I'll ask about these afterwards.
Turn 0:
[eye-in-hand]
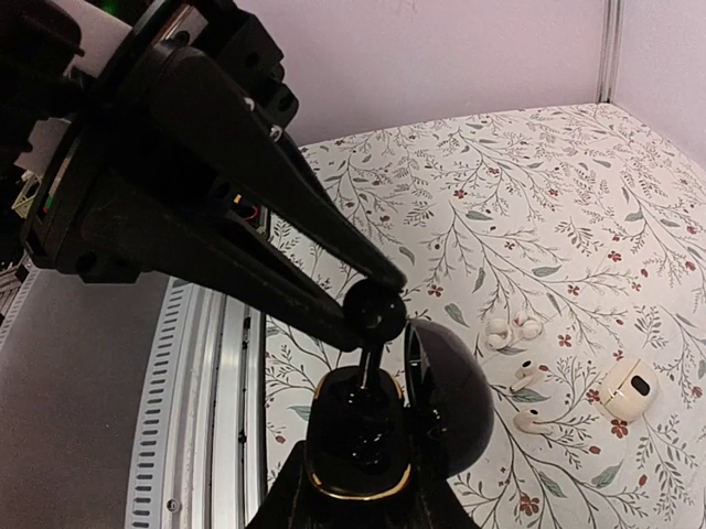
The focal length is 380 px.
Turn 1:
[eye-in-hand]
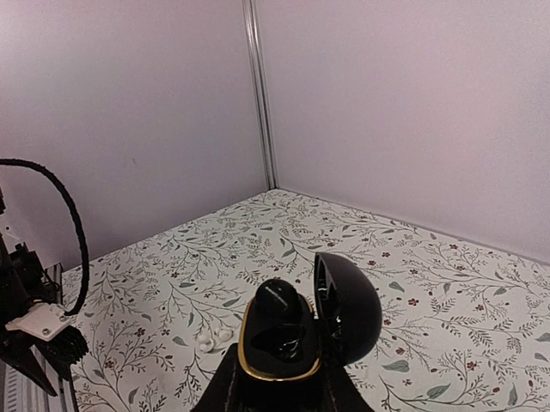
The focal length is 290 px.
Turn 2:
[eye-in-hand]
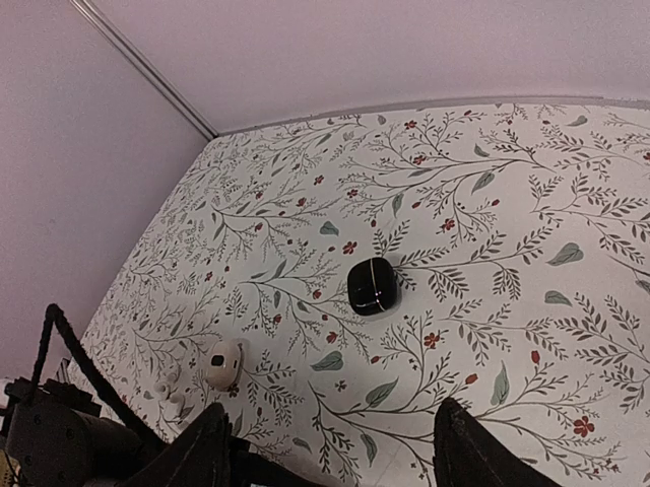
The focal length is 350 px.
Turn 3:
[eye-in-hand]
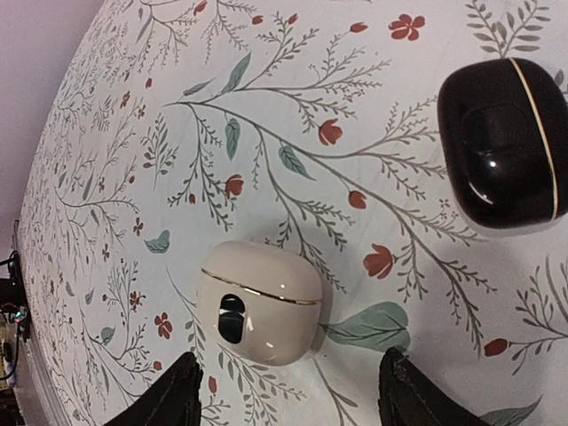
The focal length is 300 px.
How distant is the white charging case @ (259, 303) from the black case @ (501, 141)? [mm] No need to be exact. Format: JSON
{"value_mm": 91}
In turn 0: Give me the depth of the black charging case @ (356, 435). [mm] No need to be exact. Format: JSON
{"value_mm": 78}
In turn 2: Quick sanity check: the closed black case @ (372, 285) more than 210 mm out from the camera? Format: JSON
{"value": true}
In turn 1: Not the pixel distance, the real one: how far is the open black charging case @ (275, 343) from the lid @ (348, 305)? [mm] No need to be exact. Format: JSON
{"value_mm": 24}
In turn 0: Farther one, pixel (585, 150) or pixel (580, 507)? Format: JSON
{"value": "pixel (585, 150)"}
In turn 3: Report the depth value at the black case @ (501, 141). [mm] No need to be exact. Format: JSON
{"value_mm": 67}
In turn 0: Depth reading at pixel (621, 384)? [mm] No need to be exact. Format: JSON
{"value_mm": 227}
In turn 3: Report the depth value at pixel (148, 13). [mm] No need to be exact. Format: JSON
{"value_mm": 258}
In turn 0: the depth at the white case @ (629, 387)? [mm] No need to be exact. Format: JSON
{"value_mm": 223}
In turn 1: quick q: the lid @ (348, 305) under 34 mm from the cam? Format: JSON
{"value": false}
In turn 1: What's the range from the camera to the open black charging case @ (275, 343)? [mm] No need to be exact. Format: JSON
{"value_mm": 78}
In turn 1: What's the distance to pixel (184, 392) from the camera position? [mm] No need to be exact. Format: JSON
{"value_mm": 294}
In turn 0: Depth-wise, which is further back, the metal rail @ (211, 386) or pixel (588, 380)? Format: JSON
{"value": "metal rail @ (211, 386)"}
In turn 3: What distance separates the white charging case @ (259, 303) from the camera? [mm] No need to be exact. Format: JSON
{"value_mm": 99}
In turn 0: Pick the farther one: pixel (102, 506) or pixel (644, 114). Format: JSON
{"value": "pixel (644, 114)"}
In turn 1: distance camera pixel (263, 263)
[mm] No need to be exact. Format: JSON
{"value_mm": 561}
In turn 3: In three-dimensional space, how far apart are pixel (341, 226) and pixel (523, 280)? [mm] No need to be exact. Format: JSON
{"value_mm": 69}
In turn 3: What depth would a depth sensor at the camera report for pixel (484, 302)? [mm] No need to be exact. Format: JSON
{"value_mm": 81}
